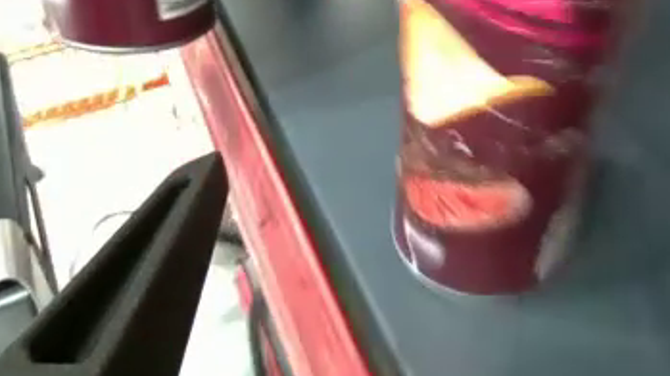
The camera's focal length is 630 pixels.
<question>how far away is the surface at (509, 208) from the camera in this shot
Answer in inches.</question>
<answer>Approx. 6.9 in</answer>
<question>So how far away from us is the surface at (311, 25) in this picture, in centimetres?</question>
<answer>Approx. 34.3 cm</answer>
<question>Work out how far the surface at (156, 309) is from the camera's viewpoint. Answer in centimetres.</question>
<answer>Approx. 9.4 cm</answer>
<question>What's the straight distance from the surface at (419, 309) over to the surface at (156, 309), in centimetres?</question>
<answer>Approx. 14.3 cm</answer>
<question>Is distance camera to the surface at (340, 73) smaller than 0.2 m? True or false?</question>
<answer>False</answer>
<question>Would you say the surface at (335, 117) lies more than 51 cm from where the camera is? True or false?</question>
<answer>False</answer>
